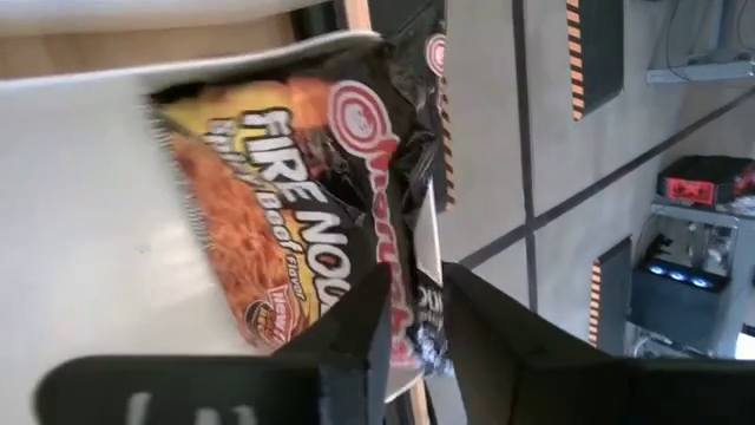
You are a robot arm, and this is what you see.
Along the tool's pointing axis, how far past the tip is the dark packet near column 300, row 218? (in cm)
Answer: 2.6 centimeters.
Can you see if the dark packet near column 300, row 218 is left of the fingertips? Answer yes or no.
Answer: Yes.
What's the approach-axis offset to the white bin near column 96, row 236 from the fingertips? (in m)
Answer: 0.043 meters.
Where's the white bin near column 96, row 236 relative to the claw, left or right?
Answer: Pretty sure it's left.
